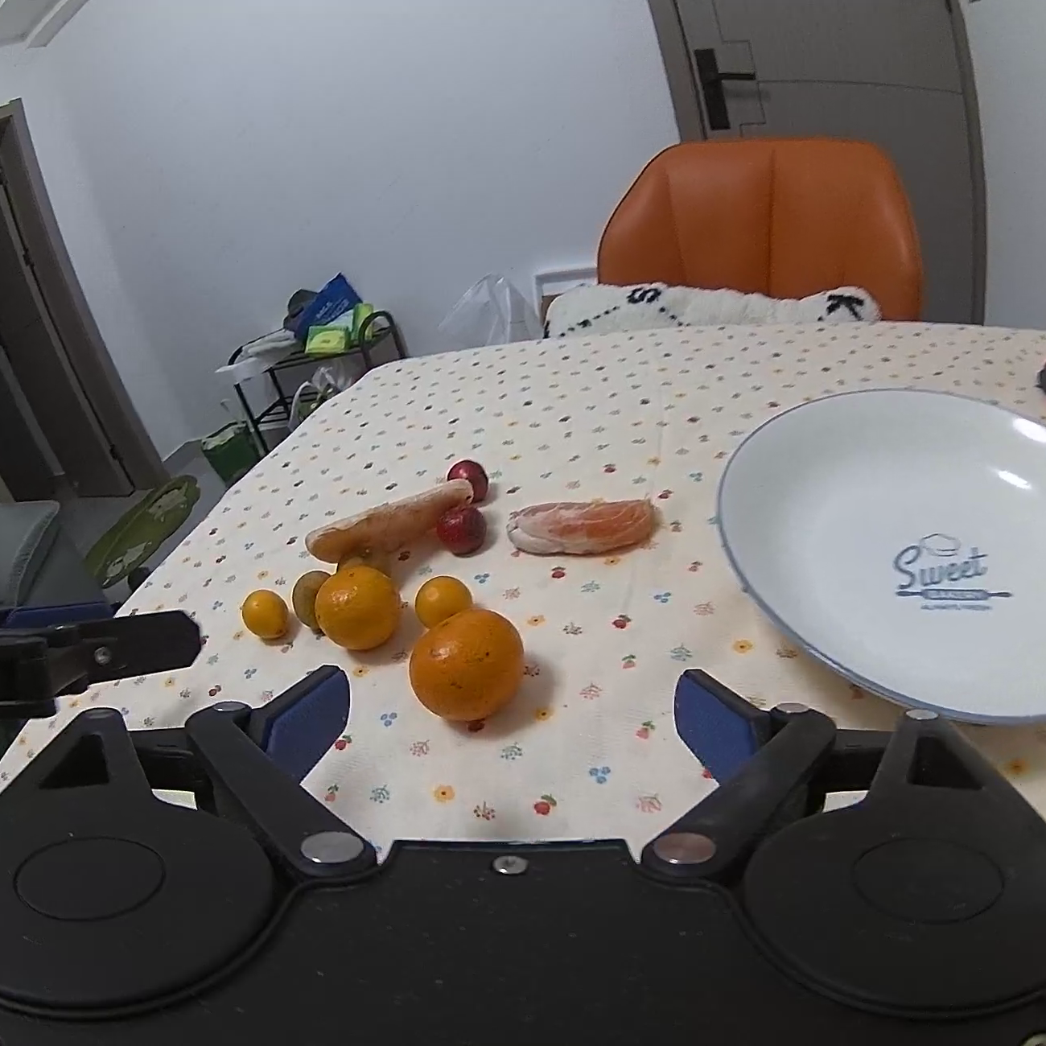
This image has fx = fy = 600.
Can I get the width of the bigger orange @ (467, 666) (millimeters)? Reply in plain English.
Answer:
Something like 43 mm.
How far into the scene is the white plate, counting from the camera (millimeters)? Reply in plain English.
Answer:
221 mm from the camera.
